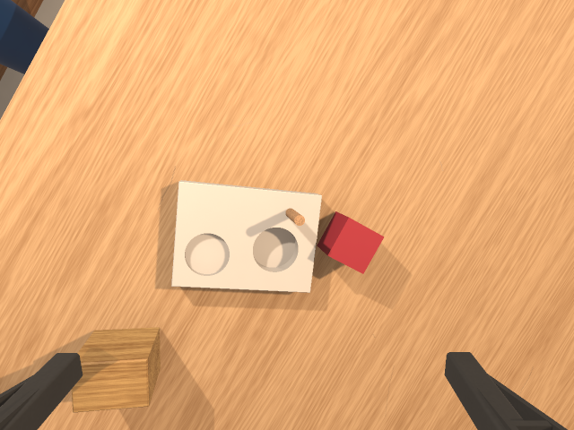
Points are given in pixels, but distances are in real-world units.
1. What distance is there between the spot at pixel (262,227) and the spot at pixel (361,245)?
7 cm
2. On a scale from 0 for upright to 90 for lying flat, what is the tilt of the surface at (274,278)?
90°
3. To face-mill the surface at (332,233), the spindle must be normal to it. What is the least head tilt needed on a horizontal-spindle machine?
0°
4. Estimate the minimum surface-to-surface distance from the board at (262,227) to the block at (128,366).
4 cm
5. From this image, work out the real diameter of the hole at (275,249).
3 cm
